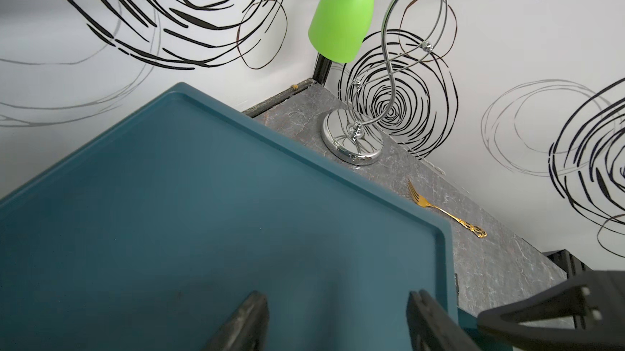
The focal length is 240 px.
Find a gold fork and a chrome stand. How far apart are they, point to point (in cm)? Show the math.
Gold fork: at (412, 190), depth ≈ 50.6 cm
Chrome stand: at (352, 138), depth ≈ 51.8 cm
Difference across the image ≈ 16.3 cm
Depth difference = 51.8 - 50.6 = 1.2 cm
Straight-line distance = sqrt(difference across the image^2 + depth difference^2) = sqrt(16.3^2 + 1.2^2) = 16.3 cm
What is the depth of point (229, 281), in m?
0.11
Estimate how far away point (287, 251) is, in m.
0.12
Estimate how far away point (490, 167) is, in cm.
57.1
